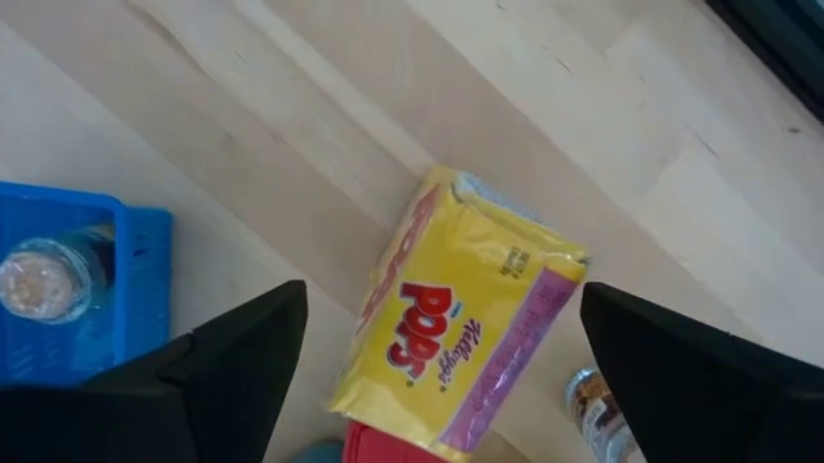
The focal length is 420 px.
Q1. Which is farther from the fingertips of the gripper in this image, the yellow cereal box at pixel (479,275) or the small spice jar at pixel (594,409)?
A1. The small spice jar.

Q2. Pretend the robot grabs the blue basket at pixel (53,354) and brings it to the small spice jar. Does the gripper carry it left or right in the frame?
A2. Right.

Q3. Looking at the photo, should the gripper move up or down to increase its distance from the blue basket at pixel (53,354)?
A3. Up.

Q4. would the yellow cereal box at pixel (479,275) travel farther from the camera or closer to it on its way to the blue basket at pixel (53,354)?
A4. Farther.

